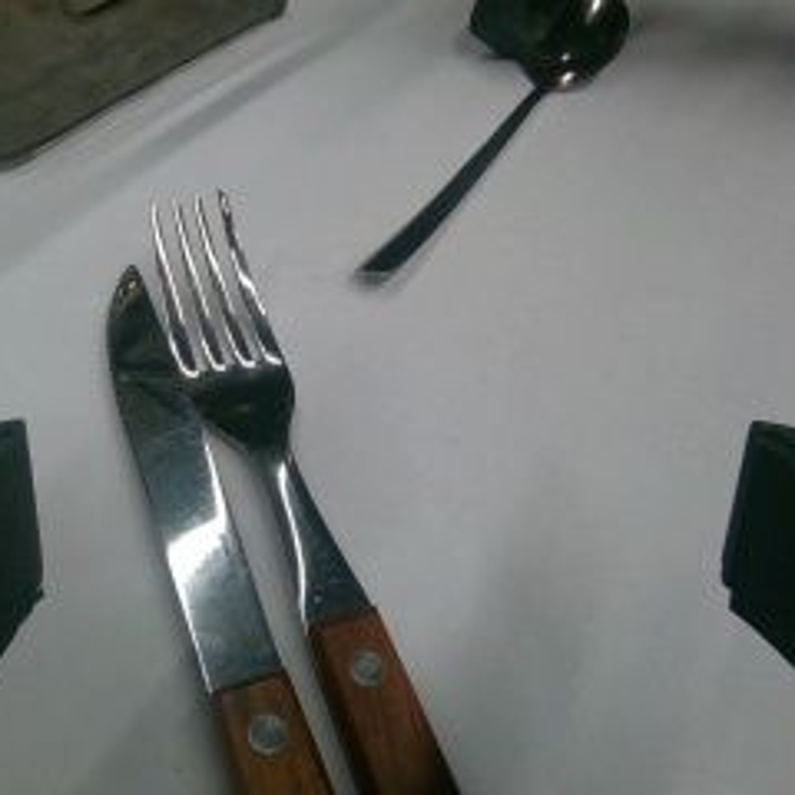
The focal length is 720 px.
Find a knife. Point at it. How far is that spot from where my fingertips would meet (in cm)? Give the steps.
Where the fingertips would meet: pixel (375, 445), depth ≈ 11.4 cm
Knife: pixel (269, 737), depth ≈ 11.0 cm
Ahead = object depth − fingertip depth = 11.0 − 11.4 = -0.4 cm
Right of the fingertips ≈ -1.6 cm
Down from the fingertips ≈ 4.5 cm
Distance = √(ahead² + right² + down²) = √((-0.4)² + (-1.6)² + 4.5²) = 4.8 cm
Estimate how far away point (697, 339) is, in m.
0.19
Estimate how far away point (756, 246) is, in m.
0.22
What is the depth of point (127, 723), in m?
0.12
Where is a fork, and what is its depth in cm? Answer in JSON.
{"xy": [240, 382], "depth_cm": 16.3}
